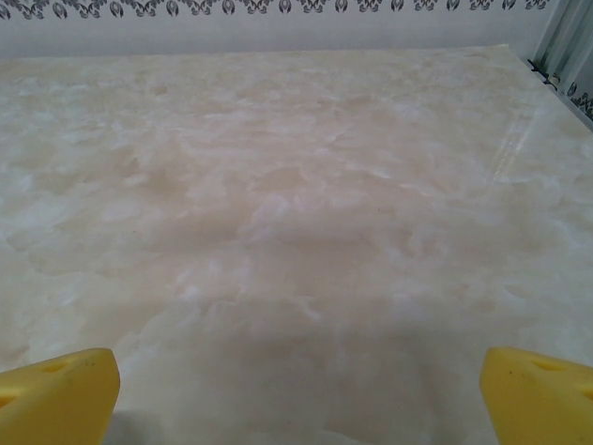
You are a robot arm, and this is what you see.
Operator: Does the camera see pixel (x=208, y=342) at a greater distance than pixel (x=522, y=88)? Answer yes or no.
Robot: no
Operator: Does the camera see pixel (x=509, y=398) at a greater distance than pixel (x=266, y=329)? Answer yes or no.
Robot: no
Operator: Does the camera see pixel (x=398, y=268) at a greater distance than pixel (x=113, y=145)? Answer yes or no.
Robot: no
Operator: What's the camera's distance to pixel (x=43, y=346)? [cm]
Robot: about 18.0 cm
